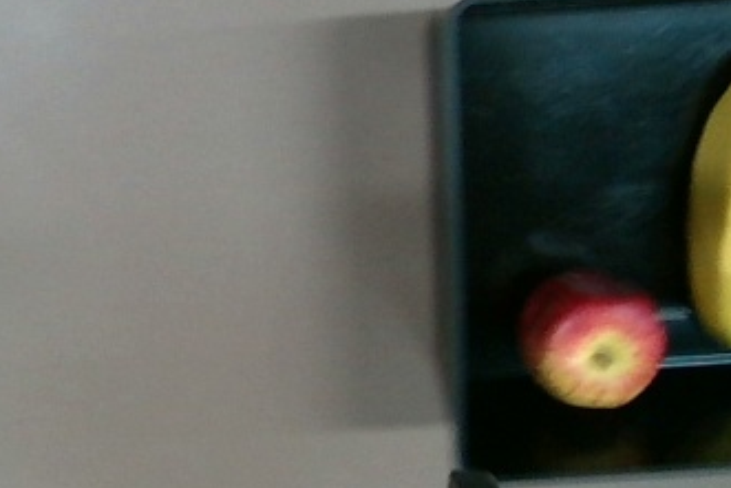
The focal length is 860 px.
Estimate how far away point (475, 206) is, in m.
0.497
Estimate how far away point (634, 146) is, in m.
0.487
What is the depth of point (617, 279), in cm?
50.6
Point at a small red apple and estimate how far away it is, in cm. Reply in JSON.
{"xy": [590, 332], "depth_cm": 44.4}
